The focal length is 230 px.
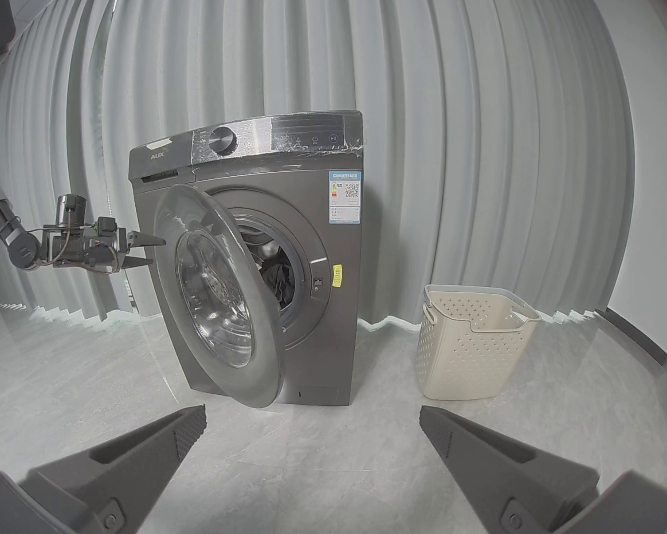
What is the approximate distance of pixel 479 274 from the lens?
113.3 cm

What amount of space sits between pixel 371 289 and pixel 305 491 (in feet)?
2.949

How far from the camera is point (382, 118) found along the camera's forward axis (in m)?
0.903

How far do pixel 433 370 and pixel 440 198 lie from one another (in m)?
0.755

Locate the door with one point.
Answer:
(223,299)

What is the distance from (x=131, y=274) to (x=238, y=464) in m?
1.226

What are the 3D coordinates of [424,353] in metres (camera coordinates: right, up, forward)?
(0.336, -0.306, 0.781)

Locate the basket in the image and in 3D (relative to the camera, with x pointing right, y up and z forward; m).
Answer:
(470,353), at (0.440, -0.260, 0.644)

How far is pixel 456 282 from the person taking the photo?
45.06 inches

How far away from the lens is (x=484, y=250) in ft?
3.591

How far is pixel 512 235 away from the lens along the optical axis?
1.071 m

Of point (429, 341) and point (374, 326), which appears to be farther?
point (374, 326)

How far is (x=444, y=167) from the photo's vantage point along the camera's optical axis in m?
0.981

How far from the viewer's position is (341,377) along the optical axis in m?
0.641

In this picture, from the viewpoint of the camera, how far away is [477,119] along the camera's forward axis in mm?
895

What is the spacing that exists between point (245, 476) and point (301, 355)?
0.384 m

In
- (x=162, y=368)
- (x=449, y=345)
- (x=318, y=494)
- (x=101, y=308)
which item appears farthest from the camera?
(x=101, y=308)

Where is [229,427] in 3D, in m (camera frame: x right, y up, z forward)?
(-0.329, -0.512, 0.584)

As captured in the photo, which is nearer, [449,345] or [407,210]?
[449,345]
